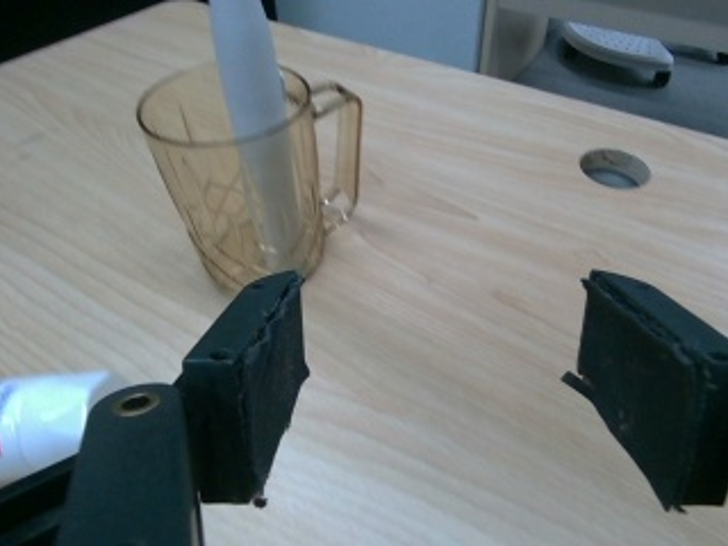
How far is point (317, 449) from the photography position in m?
0.217

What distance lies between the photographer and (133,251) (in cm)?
31.0

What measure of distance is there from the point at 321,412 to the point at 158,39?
0.473 meters

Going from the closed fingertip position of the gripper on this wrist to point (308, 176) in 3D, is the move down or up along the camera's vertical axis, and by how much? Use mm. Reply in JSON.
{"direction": "up", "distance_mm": 53}

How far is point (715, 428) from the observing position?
2.56 inches

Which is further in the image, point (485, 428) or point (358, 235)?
point (358, 235)

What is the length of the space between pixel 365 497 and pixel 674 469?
0.153 metres

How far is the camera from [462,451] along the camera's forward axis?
21.1 cm

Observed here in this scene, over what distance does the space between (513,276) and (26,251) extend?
293 mm

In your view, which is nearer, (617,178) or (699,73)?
(617,178)

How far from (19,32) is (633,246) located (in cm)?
136.5

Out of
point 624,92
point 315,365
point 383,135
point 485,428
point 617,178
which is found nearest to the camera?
point 485,428

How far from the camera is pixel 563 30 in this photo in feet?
5.427

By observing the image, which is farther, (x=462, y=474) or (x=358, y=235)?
(x=358, y=235)

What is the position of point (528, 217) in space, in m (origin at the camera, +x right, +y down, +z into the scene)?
(0.107, -0.036, 0.312)

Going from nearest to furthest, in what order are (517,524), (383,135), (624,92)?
(517,524)
(383,135)
(624,92)

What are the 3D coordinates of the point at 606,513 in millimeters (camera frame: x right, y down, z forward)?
(97, 96, 190)

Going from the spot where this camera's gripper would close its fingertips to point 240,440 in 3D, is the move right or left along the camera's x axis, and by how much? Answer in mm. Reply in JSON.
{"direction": "left", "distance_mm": 34}

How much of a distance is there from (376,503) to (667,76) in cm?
176.9

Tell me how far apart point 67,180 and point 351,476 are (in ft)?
0.978

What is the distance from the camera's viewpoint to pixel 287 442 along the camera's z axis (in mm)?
220

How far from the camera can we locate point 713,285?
0.265m

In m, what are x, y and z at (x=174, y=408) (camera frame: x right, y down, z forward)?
(-0.025, 0.018, 0.066)

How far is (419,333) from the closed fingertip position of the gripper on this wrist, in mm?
146

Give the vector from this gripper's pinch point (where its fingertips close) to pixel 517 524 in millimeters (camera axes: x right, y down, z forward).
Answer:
(43, 92, 78)

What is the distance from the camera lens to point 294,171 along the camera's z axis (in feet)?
0.754

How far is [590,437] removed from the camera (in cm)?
21.1
